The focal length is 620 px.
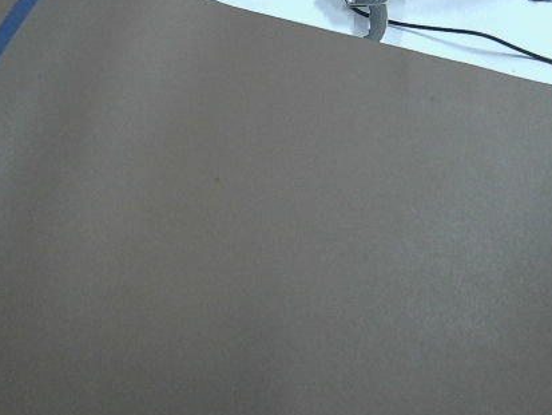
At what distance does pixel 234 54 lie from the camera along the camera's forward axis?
0.314 metres

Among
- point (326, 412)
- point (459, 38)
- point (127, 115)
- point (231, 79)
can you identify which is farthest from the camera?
point (459, 38)

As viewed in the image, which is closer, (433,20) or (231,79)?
(231,79)

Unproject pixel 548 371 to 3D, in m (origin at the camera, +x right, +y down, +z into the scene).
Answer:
(0.104, 0.062, 0.246)

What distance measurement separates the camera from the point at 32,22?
0.996 ft

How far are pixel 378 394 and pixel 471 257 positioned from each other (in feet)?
0.249

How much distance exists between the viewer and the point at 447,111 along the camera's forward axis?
0.315 meters

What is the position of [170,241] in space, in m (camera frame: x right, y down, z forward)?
(-0.042, 0.014, 0.249)

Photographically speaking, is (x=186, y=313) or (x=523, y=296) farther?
(x=523, y=296)

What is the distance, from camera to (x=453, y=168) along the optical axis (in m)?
0.295

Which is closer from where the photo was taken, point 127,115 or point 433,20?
point 127,115

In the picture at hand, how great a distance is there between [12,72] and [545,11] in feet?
1.557

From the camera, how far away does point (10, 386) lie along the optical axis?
0.685 feet

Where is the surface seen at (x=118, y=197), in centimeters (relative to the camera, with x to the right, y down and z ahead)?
(-6.5, -0.4, 25.6)

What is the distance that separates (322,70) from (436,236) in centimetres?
10.5

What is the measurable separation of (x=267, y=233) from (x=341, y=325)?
1.87 inches

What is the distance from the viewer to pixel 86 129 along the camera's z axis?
273 mm

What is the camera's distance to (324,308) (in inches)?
9.62

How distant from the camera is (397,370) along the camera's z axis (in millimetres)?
235

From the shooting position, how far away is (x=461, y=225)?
27.7 cm

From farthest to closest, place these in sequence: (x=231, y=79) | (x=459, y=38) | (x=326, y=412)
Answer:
(x=459, y=38) → (x=231, y=79) → (x=326, y=412)

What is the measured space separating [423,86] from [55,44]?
187 millimetres

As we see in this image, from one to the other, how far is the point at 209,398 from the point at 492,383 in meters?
0.106
